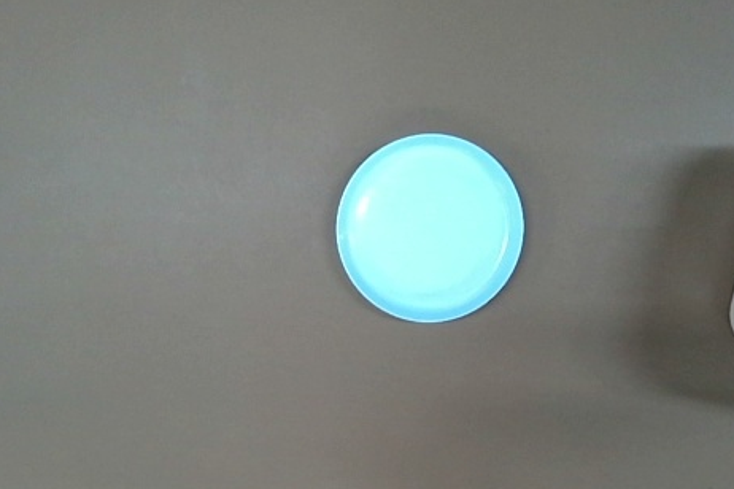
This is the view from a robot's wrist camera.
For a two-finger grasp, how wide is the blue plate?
Approx. 18.5 cm

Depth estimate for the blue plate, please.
Approx. 62.3 cm

